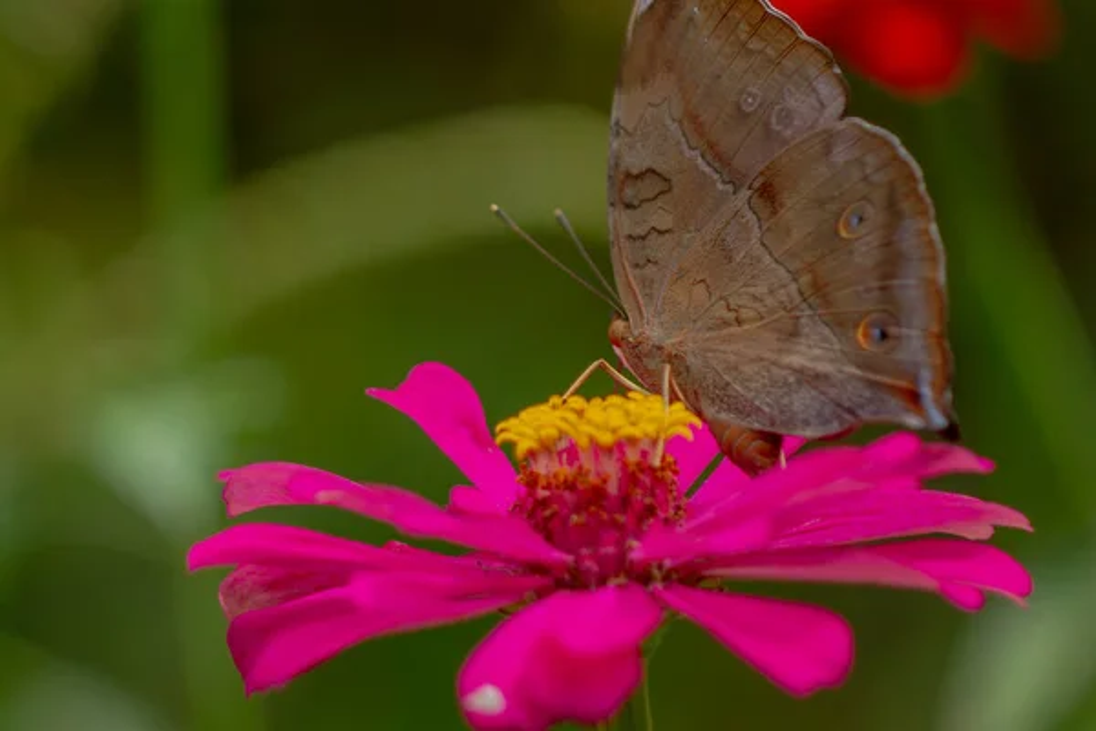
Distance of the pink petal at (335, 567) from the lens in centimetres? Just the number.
17.5
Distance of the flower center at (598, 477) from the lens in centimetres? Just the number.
19.8
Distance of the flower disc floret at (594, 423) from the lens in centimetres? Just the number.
20.0
